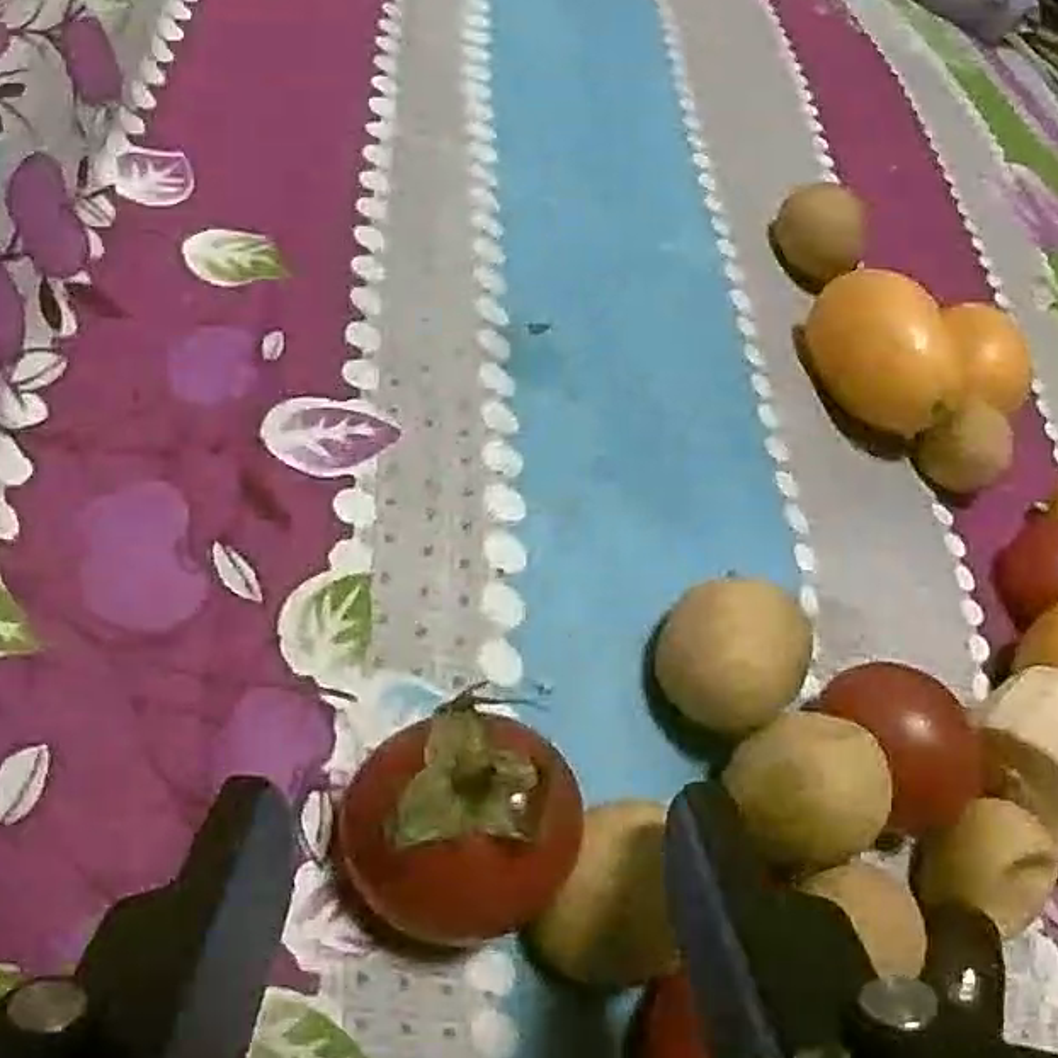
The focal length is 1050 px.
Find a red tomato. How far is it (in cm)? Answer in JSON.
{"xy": [473, 887], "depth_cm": 11.3}
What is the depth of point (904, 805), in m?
0.158
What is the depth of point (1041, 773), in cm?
16.8
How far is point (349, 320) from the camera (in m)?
0.168
